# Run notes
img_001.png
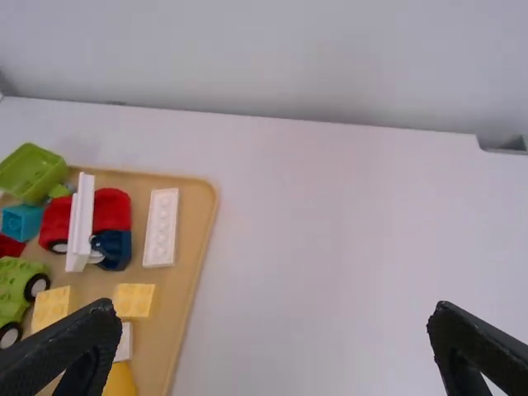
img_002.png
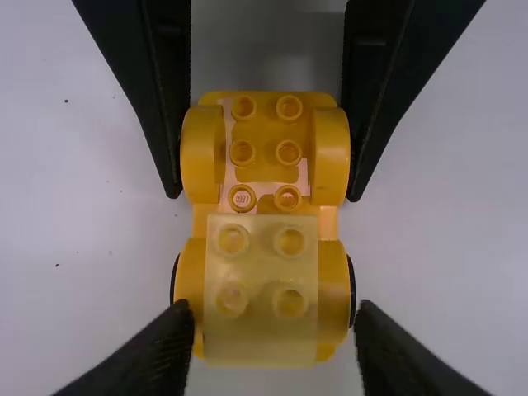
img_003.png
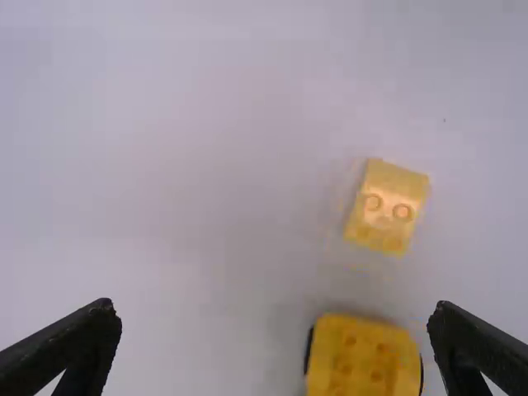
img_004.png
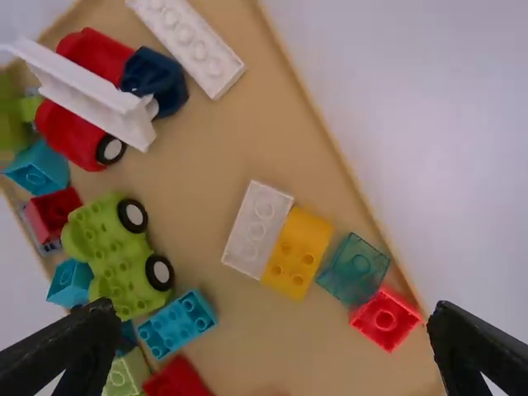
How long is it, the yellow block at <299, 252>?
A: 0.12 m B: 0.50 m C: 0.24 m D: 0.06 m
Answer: D
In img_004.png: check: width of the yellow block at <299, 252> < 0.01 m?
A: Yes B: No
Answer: B
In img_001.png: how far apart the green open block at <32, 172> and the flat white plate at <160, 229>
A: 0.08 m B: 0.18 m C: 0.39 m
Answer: B
